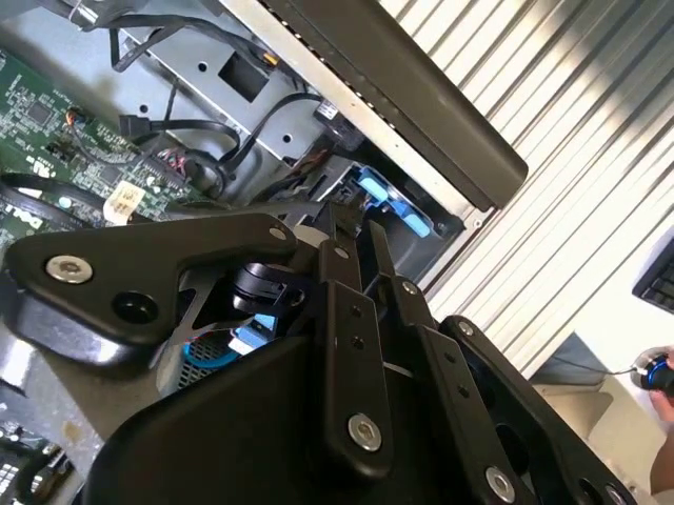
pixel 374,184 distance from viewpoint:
21 cm
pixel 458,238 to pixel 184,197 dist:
21 cm
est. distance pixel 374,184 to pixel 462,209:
5 cm
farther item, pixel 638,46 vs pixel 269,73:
Pixel 638,46
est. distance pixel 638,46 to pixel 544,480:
45 cm
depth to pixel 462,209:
21 cm
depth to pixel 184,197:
33 cm
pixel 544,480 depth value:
8 cm
